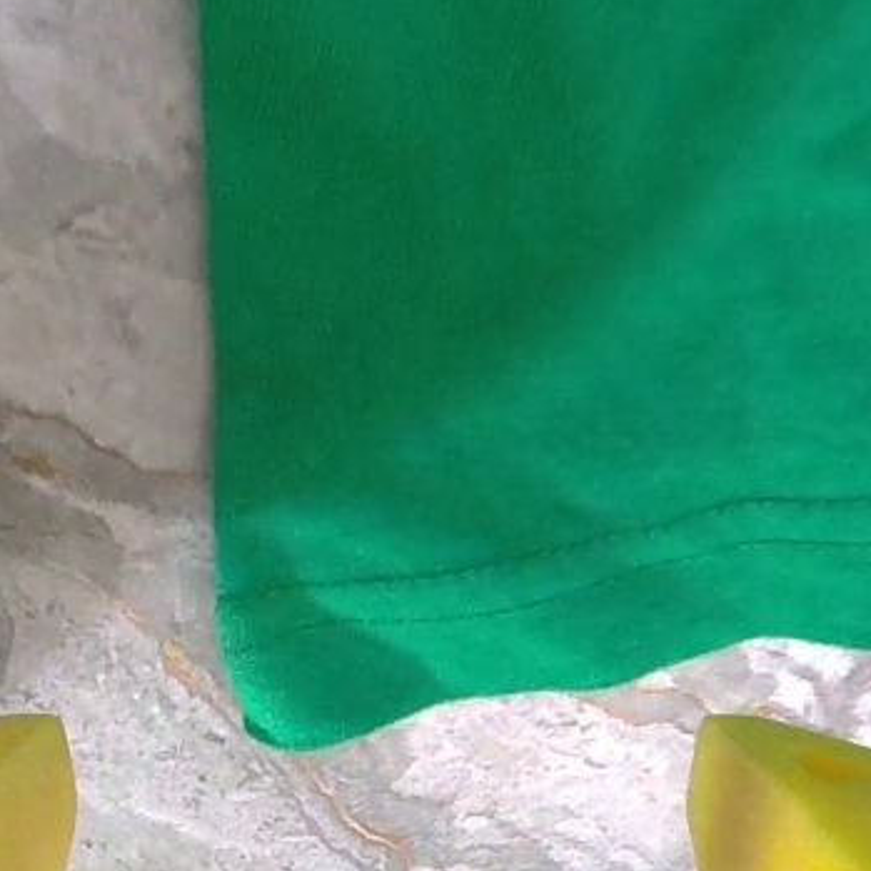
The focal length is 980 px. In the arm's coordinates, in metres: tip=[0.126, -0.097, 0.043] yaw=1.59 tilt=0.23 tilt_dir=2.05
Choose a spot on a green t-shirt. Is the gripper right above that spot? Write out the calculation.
Green t-shirt: pixel (630, 250)
Going straight down, the gripper lands at: (329, 606)
Offset right in the picture ≈ 0.035 m
Offset up in the picture ≈ 0.043 m
Picture right, in the arm's axes = (cos(yaw), sin(yaw)) = (cos(1.59), sin(1.59)) = (-0.019, 1.000)
Picture up, in the arm's axes = (-sin(yaw), cos(yaw)) = (-1.000, -0.019)
Move = offset right × picture right + offset up × picture up = 0.035 × (-0.019, 1.000) + 0.043 × (-1.000, -0.019) = (-0.044, 0.034) m
Target = tip + move = (0.126, -0.097) + (-0.044, 0.034) = (0.082, -0.063) m
Distance to move = √((-0.044)² + 0.034²) = 0.056 m
Lined up (within 0.02 m)? 0.056 ≥ 0.02, so no
